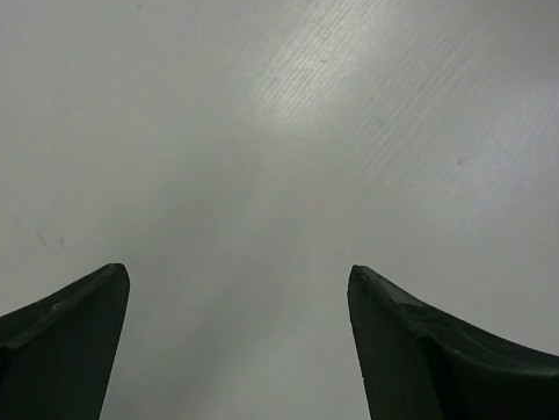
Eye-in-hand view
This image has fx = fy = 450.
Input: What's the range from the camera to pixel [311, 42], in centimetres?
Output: approximately 31.8 cm
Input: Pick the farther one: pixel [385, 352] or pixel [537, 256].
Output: pixel [537, 256]
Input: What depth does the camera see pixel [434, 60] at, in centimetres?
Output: approximately 32.7 cm
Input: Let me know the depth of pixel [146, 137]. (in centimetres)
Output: approximately 32.0 cm
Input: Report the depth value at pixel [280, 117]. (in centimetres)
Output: approximately 32.4 cm
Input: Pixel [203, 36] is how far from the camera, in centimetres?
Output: approximately 31.2 cm
